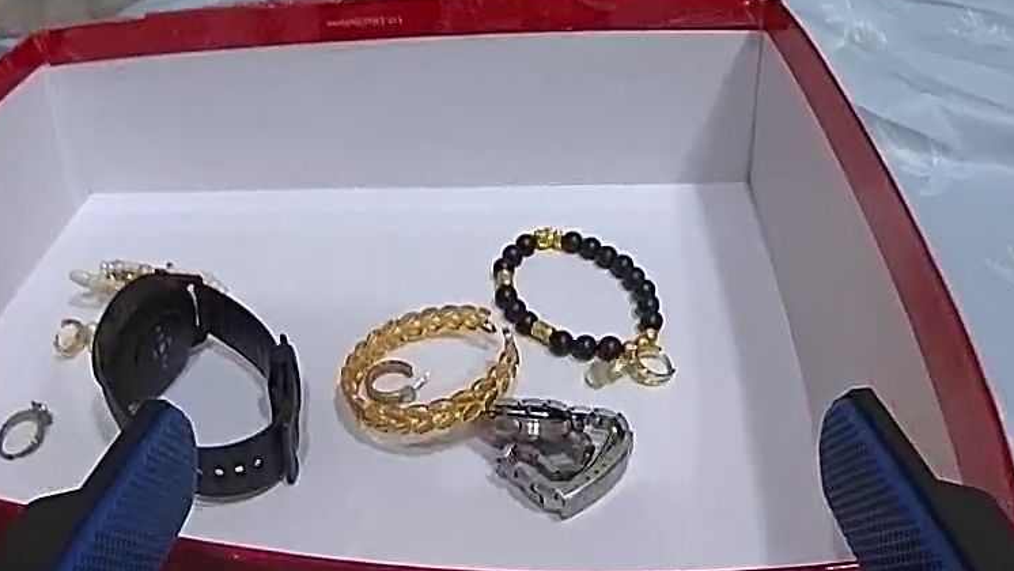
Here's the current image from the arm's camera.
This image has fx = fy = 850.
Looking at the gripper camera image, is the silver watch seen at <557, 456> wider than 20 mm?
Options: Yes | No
Yes

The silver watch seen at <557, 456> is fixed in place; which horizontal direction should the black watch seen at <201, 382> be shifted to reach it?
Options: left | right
right

